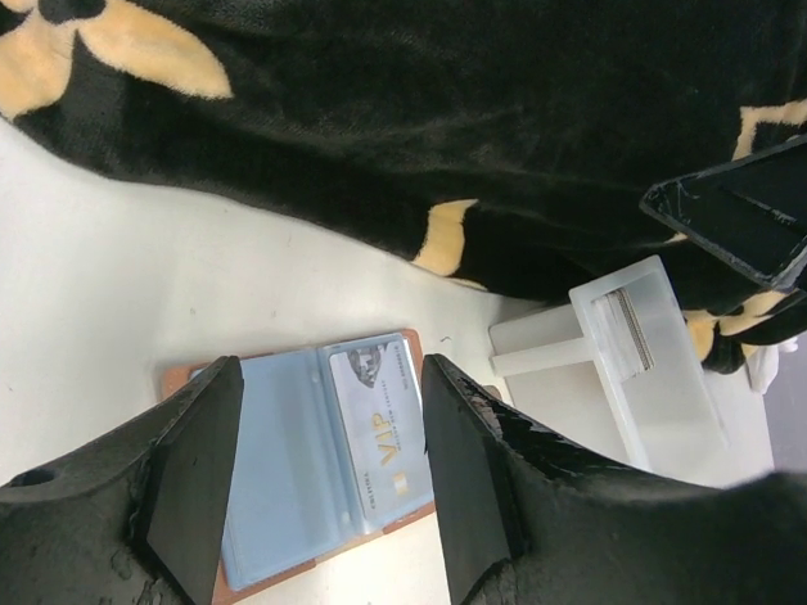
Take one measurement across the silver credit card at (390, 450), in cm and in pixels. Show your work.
Real size ≈ 9.0 cm
Endpoints: (366, 346), (405, 513)
Size in the image = √((405 - 366)² + (513 - 346)²) = 171 px
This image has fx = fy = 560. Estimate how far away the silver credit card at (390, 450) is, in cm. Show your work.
Distance from the camera = focal length · real size / size in the image = 560 · 9.0 / 171 = 29.5 cm
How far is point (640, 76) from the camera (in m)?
0.26
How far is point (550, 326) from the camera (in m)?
0.34
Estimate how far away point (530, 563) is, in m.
0.07
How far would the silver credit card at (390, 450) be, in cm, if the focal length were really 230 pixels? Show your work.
Distance from the camera = focal length · real size / size in the image = 230 · 9.0 / 171 = 12.1 cm
